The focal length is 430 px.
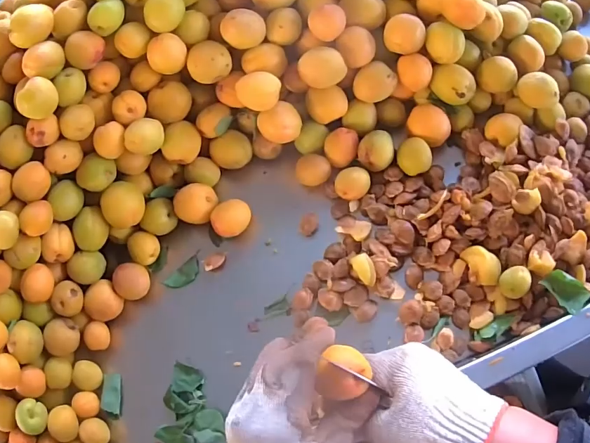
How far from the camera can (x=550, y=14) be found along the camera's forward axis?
450mm

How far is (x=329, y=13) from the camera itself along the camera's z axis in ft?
1.32

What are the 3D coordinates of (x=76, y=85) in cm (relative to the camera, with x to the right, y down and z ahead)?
(-22.7, -14.9, 39.6)

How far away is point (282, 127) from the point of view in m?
0.45

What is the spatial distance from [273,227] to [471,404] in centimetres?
28.5

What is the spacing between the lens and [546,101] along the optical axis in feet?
1.34

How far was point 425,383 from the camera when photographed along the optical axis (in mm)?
249

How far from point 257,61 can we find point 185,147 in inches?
4.64

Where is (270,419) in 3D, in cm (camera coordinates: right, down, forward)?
(-1.5, 11.1, 22.6)

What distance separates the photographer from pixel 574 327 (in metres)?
0.33

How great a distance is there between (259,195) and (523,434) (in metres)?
0.36

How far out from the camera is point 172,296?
0.46 meters

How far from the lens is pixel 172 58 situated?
40.9 centimetres

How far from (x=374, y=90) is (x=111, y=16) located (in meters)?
0.29

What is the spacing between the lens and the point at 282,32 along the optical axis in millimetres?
424

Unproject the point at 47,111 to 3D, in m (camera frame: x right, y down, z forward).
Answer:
(-0.247, -0.119, 0.374)
